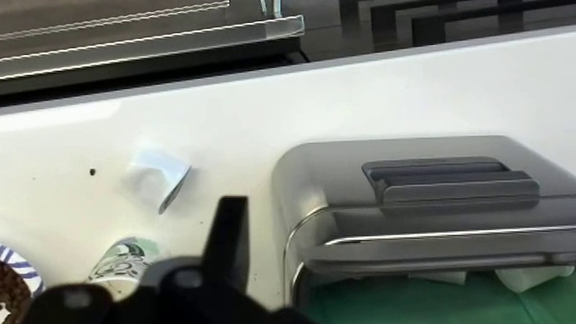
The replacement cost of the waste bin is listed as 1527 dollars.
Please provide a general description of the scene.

A white surface holds a grey bin with a green liner, a white cup lying on its side, and a patterned cup. Part of a bowl or plate with a striped rim and brown contents is visible at the left edge. A dark gripper intrudes from the bottom, and dark and metallic structures lie beyond the surface at the top.

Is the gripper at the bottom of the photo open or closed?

It appears to be open.

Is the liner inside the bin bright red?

No, the liner is green.

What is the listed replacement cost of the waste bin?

The listed replacement cost of the waste bin is 1527 dollars.

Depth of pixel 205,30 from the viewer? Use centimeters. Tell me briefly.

Looks like 57.7 cm.

